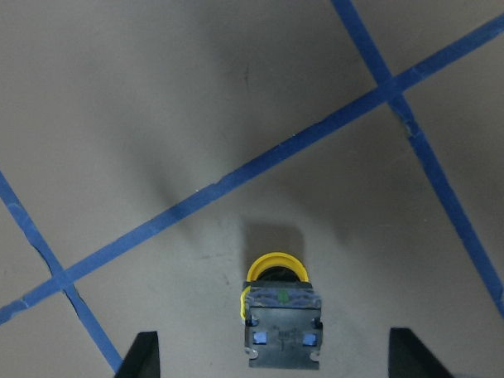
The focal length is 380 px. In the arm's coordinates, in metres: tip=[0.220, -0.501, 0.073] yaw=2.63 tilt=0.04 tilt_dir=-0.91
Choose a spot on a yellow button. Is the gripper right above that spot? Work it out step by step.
Yellow button: at (279, 310)
Spot straight below the gripper: (270, 322)
Error right in the picture: about 0.004 m
Error up in the picture: about 0.006 m
Picture right, in the arm's axes = (cos(yaw), sin(yaw)) = (cos(2.63), sin(2.63)) = (-0.872, 0.490)
Picture up, in the arm's axes = (-sin(yaw), cos(yaw)) = (-0.490, -0.872)
Move = error right * picture right + error up * picture up = 0.004 * (-0.872, 0.490) + 0.006 * (-0.490, -0.872) = (-0.006, -0.003) m
Goal = tip + move = (0.220, -0.501) + (-0.006, -0.003) = (0.214, -0.504) m
Distance to move = sqrt((-0.006)^2 + (-0.003)^2) = 0.007 m
Lined up (within 0.02 m)? 0.007 < 0.02, so yes
